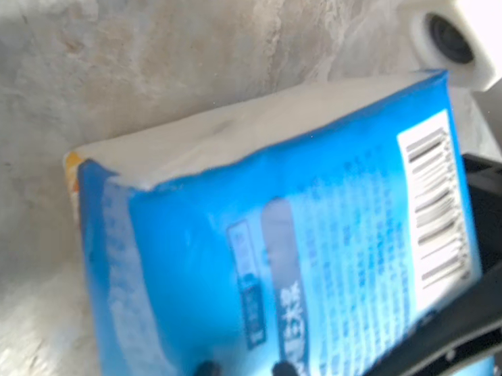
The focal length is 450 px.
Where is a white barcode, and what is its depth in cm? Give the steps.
Location: (439, 227)
Opposite edges: (425, 119), (445, 294)
Span in the image = sqrt((445 - 425)^2 + (294 - 119)^2) = 176 px
True span ≈ 4.3 cm
Depth = focal length * true span / span in the image = 450 * 4.3 / 176 = 11.0 cm
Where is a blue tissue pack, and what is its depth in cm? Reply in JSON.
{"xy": [277, 221], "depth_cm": 9.2}
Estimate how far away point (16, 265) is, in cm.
12.0
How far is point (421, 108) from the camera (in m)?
0.112
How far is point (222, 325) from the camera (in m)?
0.088
